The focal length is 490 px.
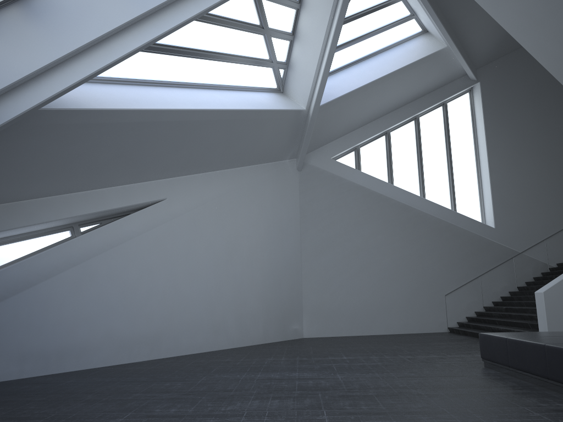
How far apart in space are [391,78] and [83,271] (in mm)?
11806

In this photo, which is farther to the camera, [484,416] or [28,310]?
[28,310]

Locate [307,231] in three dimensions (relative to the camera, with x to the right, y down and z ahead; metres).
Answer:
(0.88, 0.70, 16.45)

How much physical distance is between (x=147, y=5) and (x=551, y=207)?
17128 mm

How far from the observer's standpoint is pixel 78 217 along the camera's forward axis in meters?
9.80

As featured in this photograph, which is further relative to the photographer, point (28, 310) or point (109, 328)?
point (109, 328)

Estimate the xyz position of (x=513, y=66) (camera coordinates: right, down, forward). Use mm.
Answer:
(9470, -5906, 19878)

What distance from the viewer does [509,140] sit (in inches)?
754

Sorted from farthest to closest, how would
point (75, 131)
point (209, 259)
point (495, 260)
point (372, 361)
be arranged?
point (495, 260) → point (209, 259) → point (372, 361) → point (75, 131)

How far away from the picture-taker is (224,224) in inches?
517

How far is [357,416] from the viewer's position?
505cm

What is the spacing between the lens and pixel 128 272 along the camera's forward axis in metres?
10.3

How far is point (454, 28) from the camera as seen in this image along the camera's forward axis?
16482 millimetres

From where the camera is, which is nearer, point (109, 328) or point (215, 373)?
point (215, 373)

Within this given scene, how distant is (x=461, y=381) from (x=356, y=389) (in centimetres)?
164

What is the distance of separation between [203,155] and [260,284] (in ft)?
13.7

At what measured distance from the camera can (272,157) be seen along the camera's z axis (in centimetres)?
1539

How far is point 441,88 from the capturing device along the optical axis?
18.8 metres

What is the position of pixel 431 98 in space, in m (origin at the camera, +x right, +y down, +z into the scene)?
(5.72, -4.30, 18.63)

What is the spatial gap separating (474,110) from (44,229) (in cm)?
1655

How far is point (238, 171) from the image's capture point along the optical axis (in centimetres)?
1409

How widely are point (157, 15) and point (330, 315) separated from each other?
35.9 ft

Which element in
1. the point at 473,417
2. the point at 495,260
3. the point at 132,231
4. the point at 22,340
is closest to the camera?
the point at 473,417
